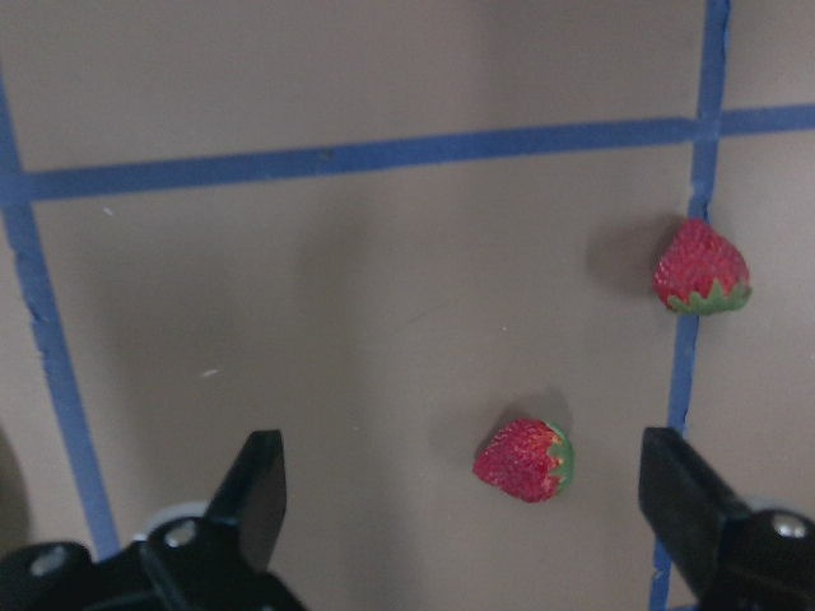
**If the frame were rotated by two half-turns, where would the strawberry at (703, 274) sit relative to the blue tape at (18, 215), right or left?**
right

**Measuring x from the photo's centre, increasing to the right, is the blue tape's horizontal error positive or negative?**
negative

